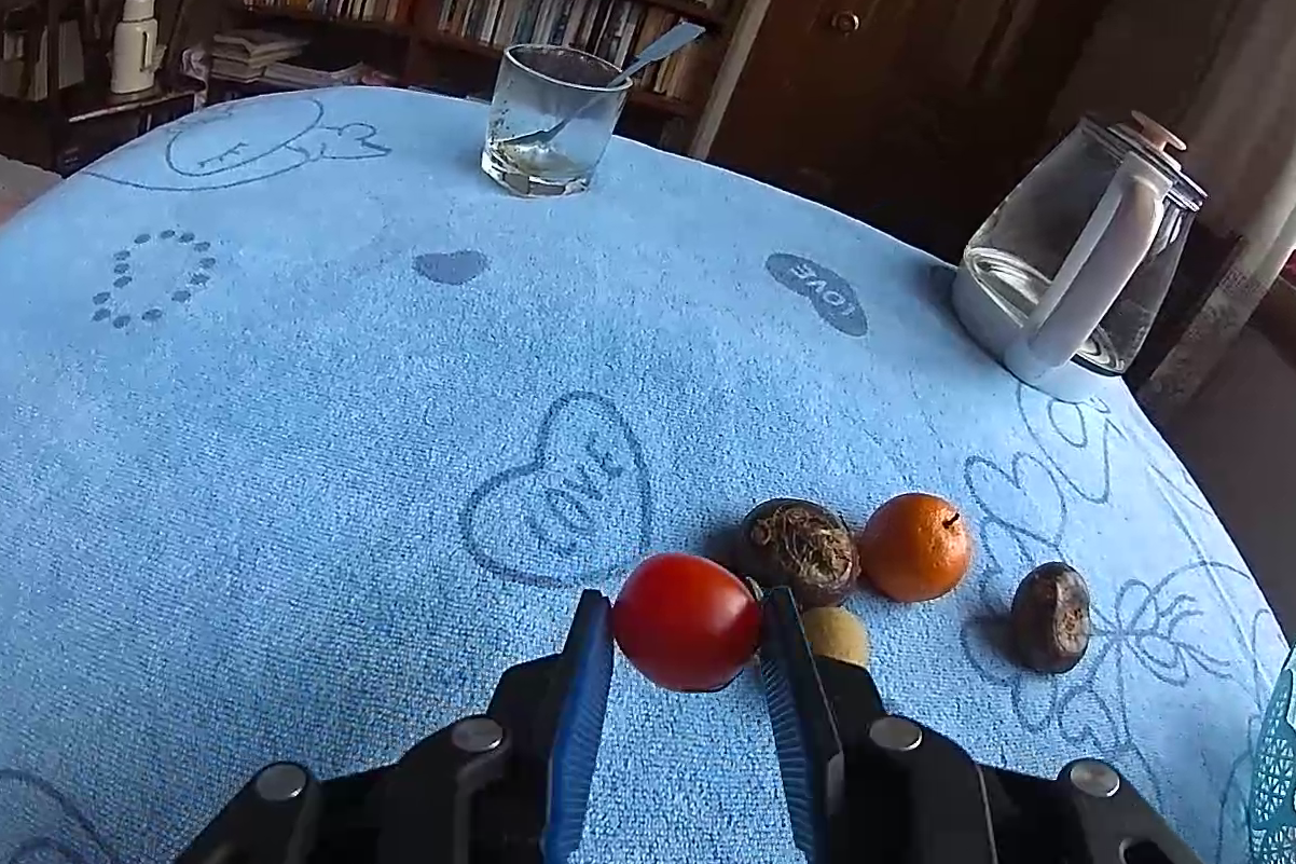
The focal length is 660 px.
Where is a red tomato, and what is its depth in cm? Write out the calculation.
Position in the image: (689, 620)
Edges: (627, 578), (743, 665)
Span in pixels = √((743 − 627)² + (665 − 578)²) = 145 px
True span ≈ 2.7 cm
Distance from the camera = focal length × true span ÷ span in pixels = 660 × 2.7 ÷ 145 = 12.3 cm
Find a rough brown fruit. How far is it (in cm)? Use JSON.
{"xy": [1048, 615], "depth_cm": 21.3}
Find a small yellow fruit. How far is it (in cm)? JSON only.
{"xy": [832, 630], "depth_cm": 17.7}
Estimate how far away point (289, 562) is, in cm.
15.0
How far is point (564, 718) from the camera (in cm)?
8.3
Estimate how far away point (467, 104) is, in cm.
42.8
